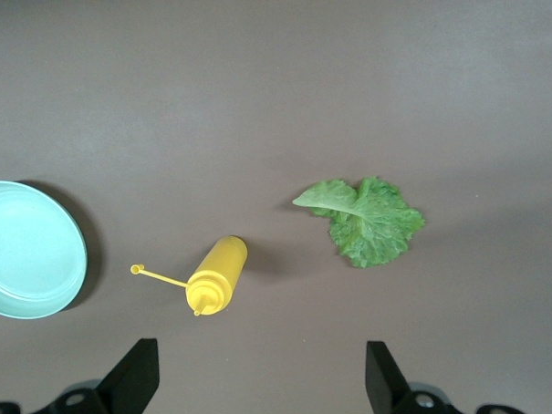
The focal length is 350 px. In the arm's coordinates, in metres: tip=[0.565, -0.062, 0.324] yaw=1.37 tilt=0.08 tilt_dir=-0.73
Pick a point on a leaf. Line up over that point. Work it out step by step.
Leaf: pixel (374, 223)
Where the gripper would land: (288, 219)
Gap right in the image ≈ 0.113 m
Gap up in the image ≈ -0.003 m
Image right, in the arm's axes = (cos(yaw), sin(yaw)) = (cos(1.37), sin(1.37)) = (0.199, 0.980)
Image up, in the arm's axes = (-sin(yaw), cos(yaw)) = (-0.980, 0.199)
Move = gap right × image right + gap up × image up = 0.113 × (0.199, 0.980) + (-0.003) × (-0.980, 0.199) = (0.025, 0.110) m
New position = tip + move = (0.565, -0.062) + (0.025, 0.110) = (0.590, 0.048) m
Length of the move = √(0.025² + 0.110²) = 0.113 m
Lined up to begin with (within 0.02 m)? 0.113 ≥ 0.02, so no
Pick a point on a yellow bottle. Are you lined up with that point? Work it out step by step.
Yellow bottle: pixel (210, 286)
Where the gripper would land: (288, 219)
Gap right in the image ≈ -0.074 m
Gap up in the image ≈ -0.042 m
Image right, in the arm's axes = (cos(yaw), sin(yaw)) = (cos(1.37), sin(1.37)) = (0.199, 0.980)
Image up, in the arm's axes = (-sin(yaw), cos(yaw)) = (-0.980, 0.199)
Move = gap right × image right + gap up × image up = -0.074 × (0.199, 0.980) + (-0.042) × (-0.980, 0.199) = (0.026, -0.081) m
New position = tip + move = (0.565, -0.062) + (0.026, -0.081) = (0.591, -0.143) m
Length of the move = √(0.026² + (-0.081)²) = 0.085 m
Lined up (within 0.02 m)? 0.085 ≥ 0.02, so no
